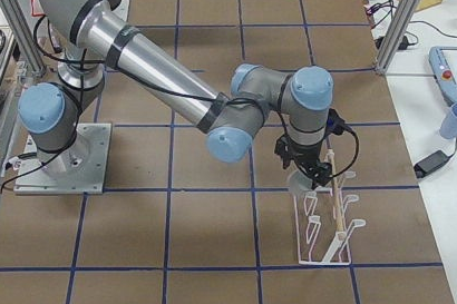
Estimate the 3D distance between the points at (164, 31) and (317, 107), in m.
0.963
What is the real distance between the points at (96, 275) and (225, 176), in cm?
45.6
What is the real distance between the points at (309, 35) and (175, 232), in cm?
92.3
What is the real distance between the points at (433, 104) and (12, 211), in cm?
141.4
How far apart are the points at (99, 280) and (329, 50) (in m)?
1.104
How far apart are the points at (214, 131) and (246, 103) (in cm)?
8.7
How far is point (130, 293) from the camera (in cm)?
103.1
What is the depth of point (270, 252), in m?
1.083
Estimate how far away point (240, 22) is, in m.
1.547
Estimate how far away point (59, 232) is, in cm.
111.8
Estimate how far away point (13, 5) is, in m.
1.192
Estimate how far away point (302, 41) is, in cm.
149.2
